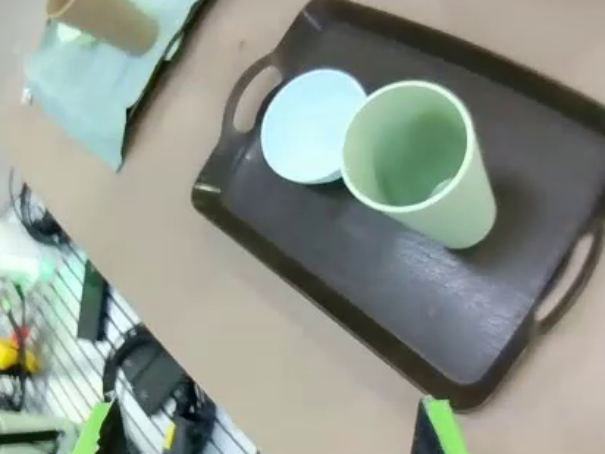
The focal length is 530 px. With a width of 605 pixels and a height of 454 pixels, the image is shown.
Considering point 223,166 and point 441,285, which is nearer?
point 441,285

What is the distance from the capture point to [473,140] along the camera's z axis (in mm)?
307

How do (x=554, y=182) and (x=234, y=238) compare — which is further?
(x=234, y=238)

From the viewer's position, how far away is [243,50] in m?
0.646

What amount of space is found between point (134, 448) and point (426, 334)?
55.0cm

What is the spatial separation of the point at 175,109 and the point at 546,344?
527 millimetres

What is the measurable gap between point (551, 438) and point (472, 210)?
0.200 metres

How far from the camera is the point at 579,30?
44.4 centimetres

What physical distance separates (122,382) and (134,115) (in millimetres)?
426

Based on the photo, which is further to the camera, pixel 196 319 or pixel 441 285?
pixel 196 319

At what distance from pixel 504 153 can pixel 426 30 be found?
5.71 inches

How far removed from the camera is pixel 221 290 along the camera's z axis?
575 mm

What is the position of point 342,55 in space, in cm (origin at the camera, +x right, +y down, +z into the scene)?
(4.6, -18.9, 56.4)

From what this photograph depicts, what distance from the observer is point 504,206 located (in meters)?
0.441

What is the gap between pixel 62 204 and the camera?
0.764m

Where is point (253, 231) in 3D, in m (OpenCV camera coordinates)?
(-0.052, 0.004, 0.562)

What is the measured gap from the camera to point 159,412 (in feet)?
2.469

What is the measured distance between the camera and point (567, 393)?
0.383 m

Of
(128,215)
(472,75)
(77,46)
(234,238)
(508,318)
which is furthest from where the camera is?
(77,46)

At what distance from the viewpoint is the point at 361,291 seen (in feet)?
1.603

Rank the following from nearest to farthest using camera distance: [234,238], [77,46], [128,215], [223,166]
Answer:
1. [234,238]
2. [223,166]
3. [128,215]
4. [77,46]

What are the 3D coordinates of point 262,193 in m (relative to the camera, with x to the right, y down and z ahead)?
(-0.043, -0.037, 0.573)

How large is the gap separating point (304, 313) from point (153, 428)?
1.312 feet
